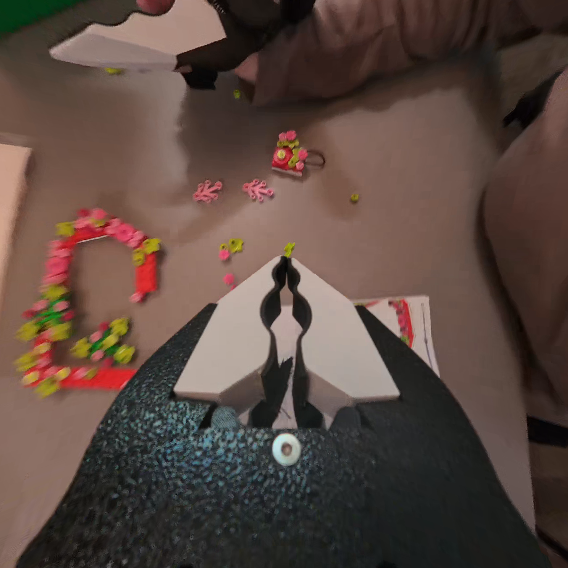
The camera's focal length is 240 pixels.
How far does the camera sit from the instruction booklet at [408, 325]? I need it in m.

The estimated depth of the instruction booklet at [408, 325] from the camera is 0.237 m.

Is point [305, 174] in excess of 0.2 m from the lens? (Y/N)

Y.

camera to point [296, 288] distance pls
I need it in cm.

From the viewpoint of this photo, point [296, 288] is 10.6 cm away.

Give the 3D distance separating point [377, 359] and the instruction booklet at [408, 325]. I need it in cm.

The real-world distance between point [377, 359] and the instruction booklet at [408, 325] is approximately 19.0 cm.

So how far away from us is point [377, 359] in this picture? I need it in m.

The range from the camera to point [377, 359] is 0.074 m.

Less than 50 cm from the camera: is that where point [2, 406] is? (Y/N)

Y.

